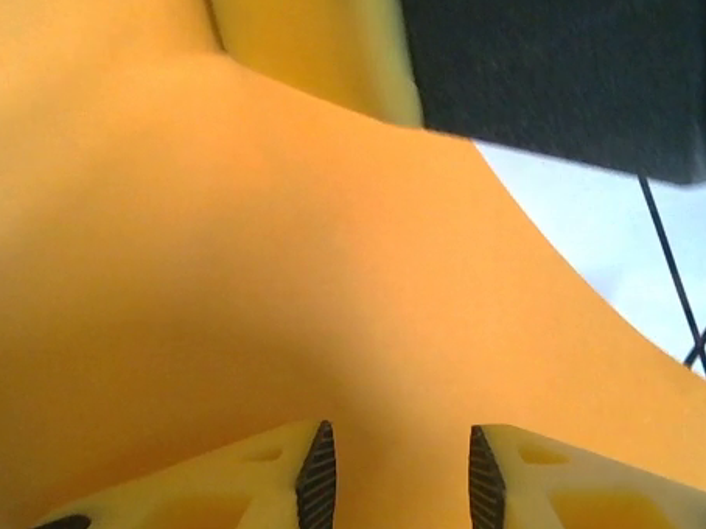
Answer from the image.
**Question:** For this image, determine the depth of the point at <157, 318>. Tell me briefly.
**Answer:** The distance from the camera to the point at <157, 318> is 88 mm.

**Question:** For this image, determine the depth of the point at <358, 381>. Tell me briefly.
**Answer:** The distance from the camera to the point at <358, 381> is 107 mm.

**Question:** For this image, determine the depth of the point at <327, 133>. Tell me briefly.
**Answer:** The distance from the camera to the point at <327, 133> is 105 mm.

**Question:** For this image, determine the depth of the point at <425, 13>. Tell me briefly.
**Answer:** The distance from the camera to the point at <425, 13> is 63 mm.

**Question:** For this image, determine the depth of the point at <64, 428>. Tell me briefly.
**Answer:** The distance from the camera to the point at <64, 428> is 81 mm.

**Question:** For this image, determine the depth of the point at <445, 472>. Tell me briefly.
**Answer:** The distance from the camera to the point at <445, 472> is 118 mm.

